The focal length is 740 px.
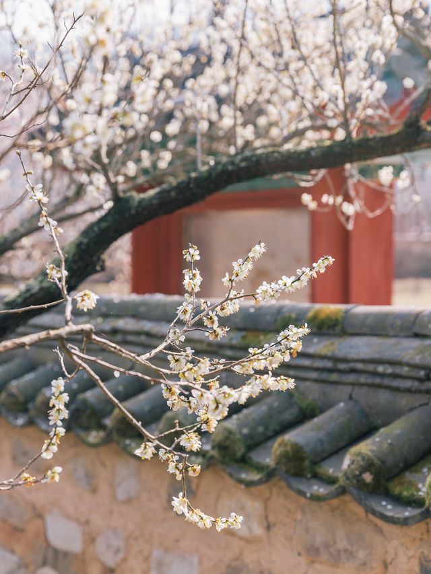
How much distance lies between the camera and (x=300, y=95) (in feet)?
10.3

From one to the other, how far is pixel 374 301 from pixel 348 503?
14.1ft

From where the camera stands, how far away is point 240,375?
3090 millimetres

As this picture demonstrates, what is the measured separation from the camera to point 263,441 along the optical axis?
8.77 ft

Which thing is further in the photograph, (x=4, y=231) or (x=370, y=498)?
(x=4, y=231)

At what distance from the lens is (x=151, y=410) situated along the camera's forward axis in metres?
3.11

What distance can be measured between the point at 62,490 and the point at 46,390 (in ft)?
1.55

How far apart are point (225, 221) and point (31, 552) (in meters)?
4.27

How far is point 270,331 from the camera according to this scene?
3.07m

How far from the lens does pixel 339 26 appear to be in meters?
3.35

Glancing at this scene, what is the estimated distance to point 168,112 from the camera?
669 centimetres

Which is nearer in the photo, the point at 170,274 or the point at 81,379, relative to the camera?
the point at 81,379

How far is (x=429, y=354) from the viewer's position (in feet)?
7.89

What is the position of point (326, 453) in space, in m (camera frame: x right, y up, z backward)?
(0.37, -0.56, -2.45)

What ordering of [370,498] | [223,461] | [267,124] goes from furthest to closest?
[267,124], [223,461], [370,498]

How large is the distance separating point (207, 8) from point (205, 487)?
4.26 m

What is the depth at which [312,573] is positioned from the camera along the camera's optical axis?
2.45m

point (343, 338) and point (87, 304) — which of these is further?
point (343, 338)

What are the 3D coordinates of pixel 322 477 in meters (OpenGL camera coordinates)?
(0.34, -0.60, -2.34)

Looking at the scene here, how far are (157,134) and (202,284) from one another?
234 cm

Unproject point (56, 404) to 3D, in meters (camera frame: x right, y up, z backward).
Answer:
(-0.35, -0.26, -1.64)

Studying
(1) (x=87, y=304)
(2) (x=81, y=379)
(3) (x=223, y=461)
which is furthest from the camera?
(2) (x=81, y=379)

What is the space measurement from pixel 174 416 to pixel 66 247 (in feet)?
2.58
